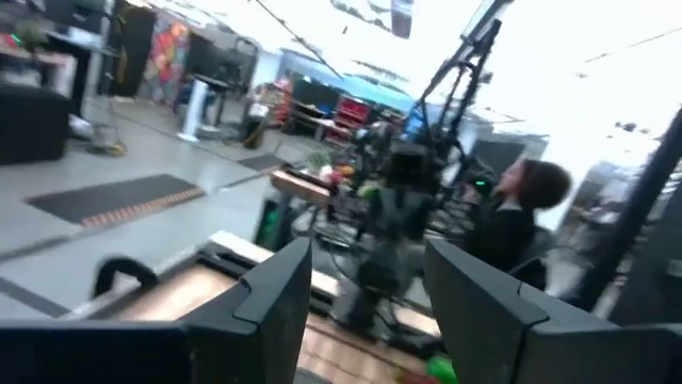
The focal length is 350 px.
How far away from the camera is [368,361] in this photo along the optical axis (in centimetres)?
62.2

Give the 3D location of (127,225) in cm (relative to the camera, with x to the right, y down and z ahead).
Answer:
(-152.0, 21.7, 241.2)

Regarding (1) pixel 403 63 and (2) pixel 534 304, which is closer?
(2) pixel 534 304

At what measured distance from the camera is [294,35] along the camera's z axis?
16.894 ft

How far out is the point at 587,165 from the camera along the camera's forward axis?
4.396m

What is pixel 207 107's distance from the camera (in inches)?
216.05

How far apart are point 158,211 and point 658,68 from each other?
527.5 cm

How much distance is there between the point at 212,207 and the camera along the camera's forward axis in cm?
321.1

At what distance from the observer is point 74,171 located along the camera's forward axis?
2.936 metres

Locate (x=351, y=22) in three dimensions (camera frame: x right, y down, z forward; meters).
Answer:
(0.115, -2.483, 4.969)

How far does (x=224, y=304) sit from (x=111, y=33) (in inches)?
186.35

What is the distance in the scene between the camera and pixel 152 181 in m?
3.295

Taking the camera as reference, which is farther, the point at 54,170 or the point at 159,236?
the point at 54,170

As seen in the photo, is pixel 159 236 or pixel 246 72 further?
pixel 246 72

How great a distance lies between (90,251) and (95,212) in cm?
53.1

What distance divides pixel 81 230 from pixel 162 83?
4215 mm

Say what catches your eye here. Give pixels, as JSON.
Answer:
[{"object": "person", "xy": [528, 197]}]

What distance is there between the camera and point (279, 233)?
2149 millimetres
